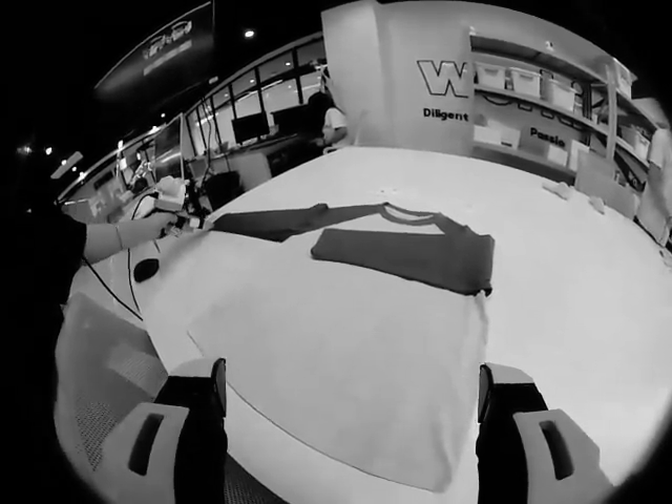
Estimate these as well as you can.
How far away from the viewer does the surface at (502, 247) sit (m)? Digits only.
0.33

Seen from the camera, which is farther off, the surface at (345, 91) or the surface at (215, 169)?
surface at (215, 169)

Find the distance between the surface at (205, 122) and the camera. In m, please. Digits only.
4.02

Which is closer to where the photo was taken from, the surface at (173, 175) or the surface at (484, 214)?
surface at (484, 214)

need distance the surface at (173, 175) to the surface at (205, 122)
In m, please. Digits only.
5.82

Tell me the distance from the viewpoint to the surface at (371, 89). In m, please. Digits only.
1.89

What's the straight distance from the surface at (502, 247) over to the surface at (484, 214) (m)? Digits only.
0.12

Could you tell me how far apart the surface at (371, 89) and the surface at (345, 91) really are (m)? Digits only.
0.30

